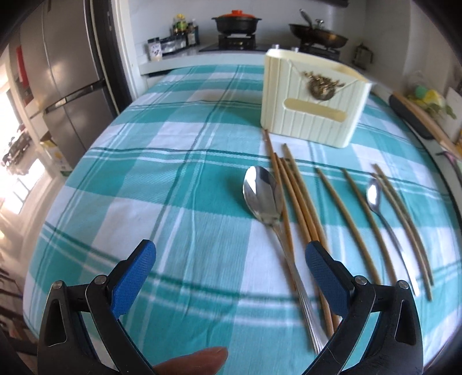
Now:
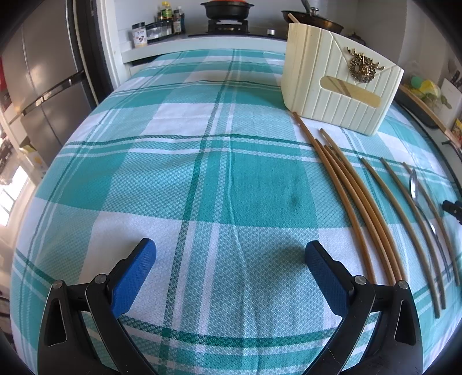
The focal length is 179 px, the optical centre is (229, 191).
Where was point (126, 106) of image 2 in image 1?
[139, 121]
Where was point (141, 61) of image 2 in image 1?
[157, 73]
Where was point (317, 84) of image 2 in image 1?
[281, 105]
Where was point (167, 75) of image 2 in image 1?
[176, 92]
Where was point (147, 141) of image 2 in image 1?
[151, 152]
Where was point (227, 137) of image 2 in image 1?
[204, 152]
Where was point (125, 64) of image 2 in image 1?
[142, 76]
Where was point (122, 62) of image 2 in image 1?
[139, 74]
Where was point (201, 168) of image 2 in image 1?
[181, 173]
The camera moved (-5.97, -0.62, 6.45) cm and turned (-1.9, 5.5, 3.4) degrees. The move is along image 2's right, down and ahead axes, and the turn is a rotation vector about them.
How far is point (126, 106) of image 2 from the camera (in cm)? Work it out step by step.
In image 1: (139, 121)
Lens distortion: too large to triangulate
Depth ≈ 23.2 cm
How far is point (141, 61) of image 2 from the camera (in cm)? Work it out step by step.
In image 1: (157, 73)
Lens distortion: too large to triangulate
Depth ≈ 48.8 cm
